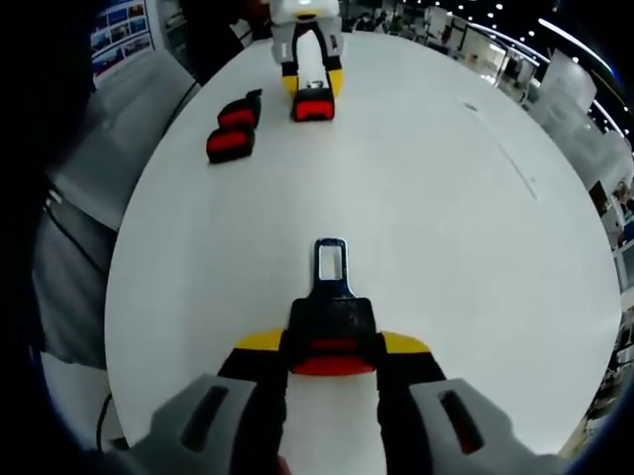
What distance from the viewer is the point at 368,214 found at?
0.17 m

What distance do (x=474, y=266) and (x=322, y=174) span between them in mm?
165

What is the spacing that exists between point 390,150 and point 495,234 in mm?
148

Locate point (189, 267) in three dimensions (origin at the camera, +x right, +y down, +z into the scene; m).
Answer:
(-0.114, 0.022, 0.151)

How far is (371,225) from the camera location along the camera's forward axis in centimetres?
16.7

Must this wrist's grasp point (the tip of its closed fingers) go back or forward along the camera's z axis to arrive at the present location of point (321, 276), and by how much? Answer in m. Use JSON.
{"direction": "forward", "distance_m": 0.022}

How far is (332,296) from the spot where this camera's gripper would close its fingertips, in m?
0.03

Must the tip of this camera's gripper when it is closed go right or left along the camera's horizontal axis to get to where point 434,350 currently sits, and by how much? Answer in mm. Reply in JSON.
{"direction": "right", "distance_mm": 76}

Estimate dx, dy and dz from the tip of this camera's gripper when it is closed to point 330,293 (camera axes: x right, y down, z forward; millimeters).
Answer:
(1, -28, 9)

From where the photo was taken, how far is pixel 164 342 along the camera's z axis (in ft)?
0.40

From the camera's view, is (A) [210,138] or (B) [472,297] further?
(A) [210,138]

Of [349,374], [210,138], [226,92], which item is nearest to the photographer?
[349,374]

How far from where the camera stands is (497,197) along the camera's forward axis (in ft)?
0.61

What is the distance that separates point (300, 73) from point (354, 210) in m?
0.38

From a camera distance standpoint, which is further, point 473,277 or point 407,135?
point 407,135

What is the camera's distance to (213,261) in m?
0.15

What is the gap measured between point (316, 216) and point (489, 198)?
20.3 cm

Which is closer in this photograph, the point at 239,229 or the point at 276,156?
the point at 239,229

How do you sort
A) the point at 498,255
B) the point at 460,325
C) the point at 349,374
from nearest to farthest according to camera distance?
1. the point at 349,374
2. the point at 460,325
3. the point at 498,255

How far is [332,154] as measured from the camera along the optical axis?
8.12 inches

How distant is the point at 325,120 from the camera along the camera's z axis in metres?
0.24

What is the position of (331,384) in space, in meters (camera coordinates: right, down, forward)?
(0.005, 0.094, 0.115)

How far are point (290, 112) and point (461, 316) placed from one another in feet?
1.02

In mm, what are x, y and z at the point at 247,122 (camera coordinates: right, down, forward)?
(-90, -142, 207)

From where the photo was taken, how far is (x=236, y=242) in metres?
0.16

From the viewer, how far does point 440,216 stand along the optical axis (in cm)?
17.2

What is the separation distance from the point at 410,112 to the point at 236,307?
1.122 feet
